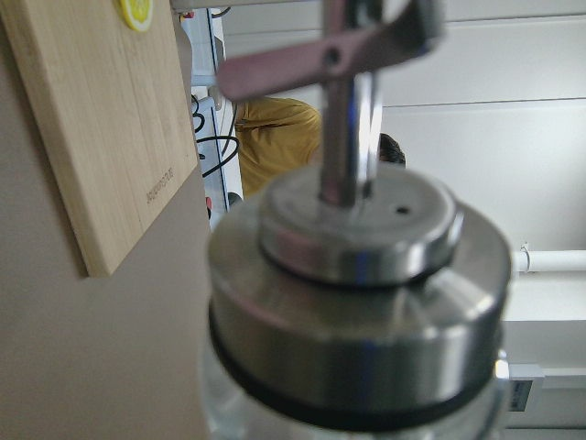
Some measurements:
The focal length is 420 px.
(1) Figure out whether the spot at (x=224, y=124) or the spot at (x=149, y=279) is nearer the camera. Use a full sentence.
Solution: Between the spot at (x=149, y=279) and the spot at (x=224, y=124), the one that comes first in depth is the spot at (x=149, y=279).
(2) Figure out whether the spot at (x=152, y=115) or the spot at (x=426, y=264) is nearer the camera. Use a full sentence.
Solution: Between the spot at (x=426, y=264) and the spot at (x=152, y=115), the one that comes first in depth is the spot at (x=426, y=264).
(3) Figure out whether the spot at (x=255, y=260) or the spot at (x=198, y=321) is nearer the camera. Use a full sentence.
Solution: Between the spot at (x=198, y=321) and the spot at (x=255, y=260), the one that comes first in depth is the spot at (x=255, y=260).
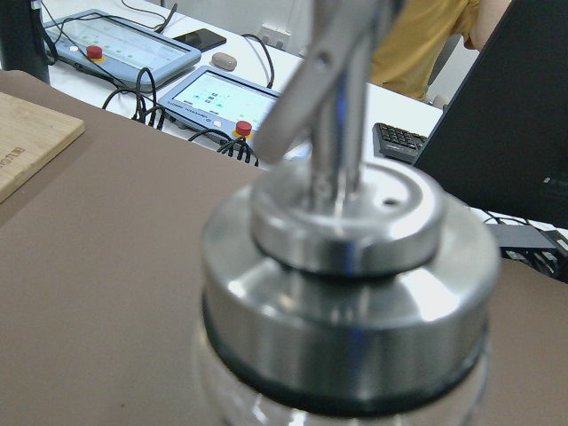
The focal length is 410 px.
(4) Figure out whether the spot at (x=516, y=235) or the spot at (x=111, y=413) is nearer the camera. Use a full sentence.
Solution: Between the spot at (x=111, y=413) and the spot at (x=516, y=235), the one that comes first in depth is the spot at (x=111, y=413).
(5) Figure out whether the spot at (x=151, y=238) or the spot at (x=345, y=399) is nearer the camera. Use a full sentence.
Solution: Between the spot at (x=345, y=399) and the spot at (x=151, y=238), the one that comes first in depth is the spot at (x=345, y=399).
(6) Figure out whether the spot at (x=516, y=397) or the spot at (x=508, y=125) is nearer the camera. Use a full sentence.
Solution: Between the spot at (x=508, y=125) and the spot at (x=516, y=397), the one that comes first in depth is the spot at (x=516, y=397).
